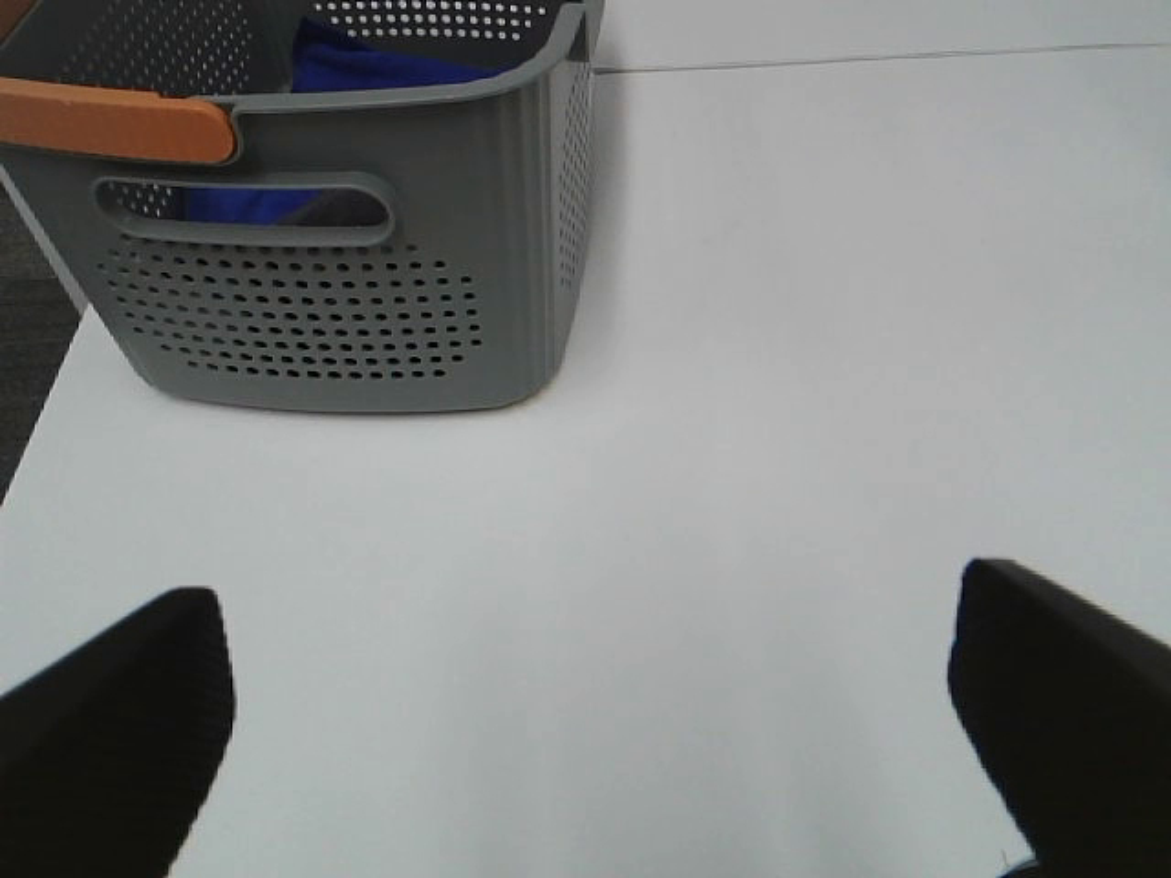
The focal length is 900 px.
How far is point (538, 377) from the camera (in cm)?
47.0
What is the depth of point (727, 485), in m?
0.445
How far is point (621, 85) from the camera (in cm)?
68.9
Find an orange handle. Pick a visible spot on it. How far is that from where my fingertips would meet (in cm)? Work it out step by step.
Where the fingertips would meet: pixel (581, 636), depth ≈ 12.1 cm
Orange handle: pixel (110, 119), depth ≈ 33.1 cm
Forward = object depth - fingertip depth = 33.1 - 12.1 = 21.0 cm
Right of the fingertips ≈ -17.1 cm
Down from the fingertips ≈ -13.3 cm
Distance = √(forward² + right² + down²) = √(21.0² + (-17.1)² + (-13.3)²) = 30.2 cm
